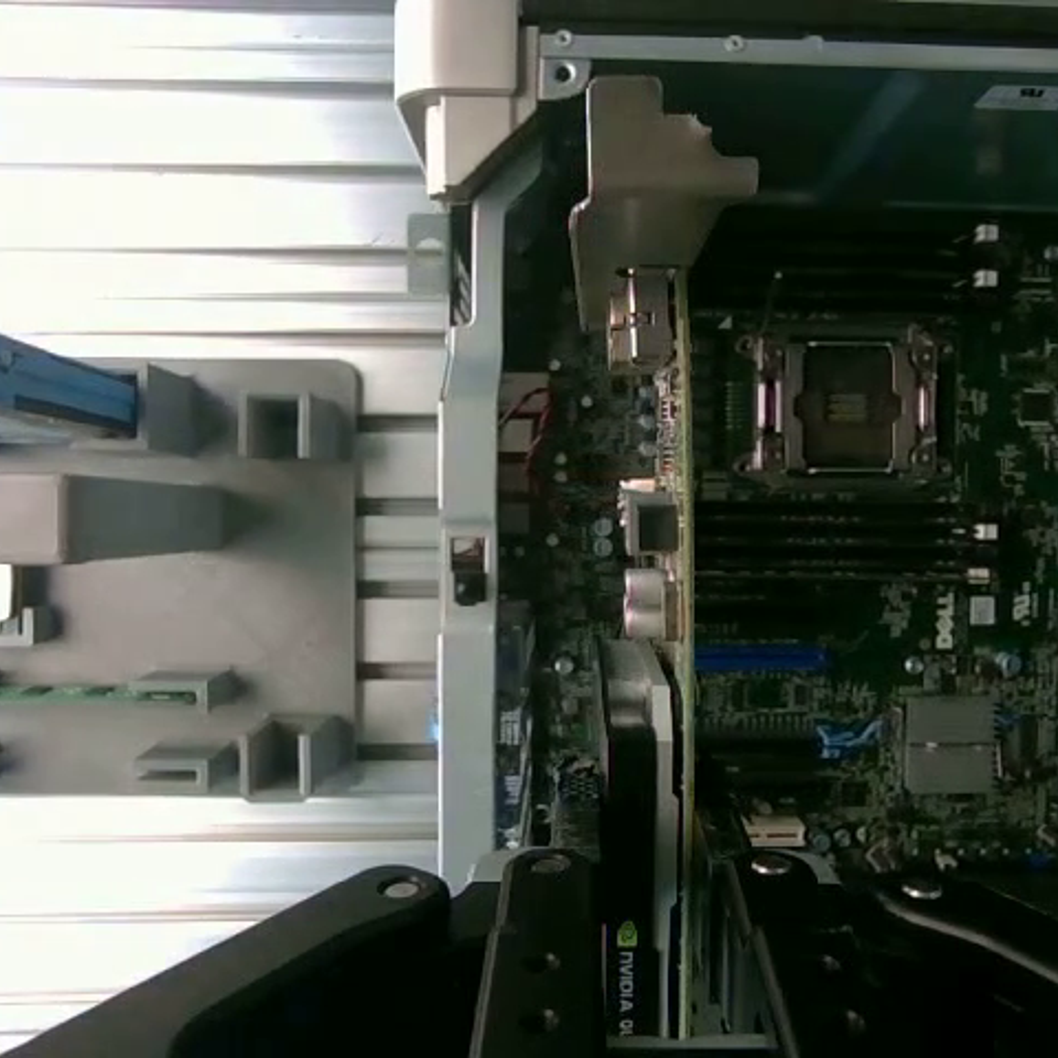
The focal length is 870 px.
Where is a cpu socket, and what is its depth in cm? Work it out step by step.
Pixel: (849, 395)
Endpoints: (757, 401), (935, 401)
Size in the image = 935 - 757 = 178 px
Actual size ≈ 8.3 cm
Distance from the camera = focal length · actual size / size in the image = 870 · 8.3 / 178 = 40.6 cm
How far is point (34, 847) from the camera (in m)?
0.417
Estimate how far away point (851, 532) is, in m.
0.404
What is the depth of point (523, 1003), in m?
0.077
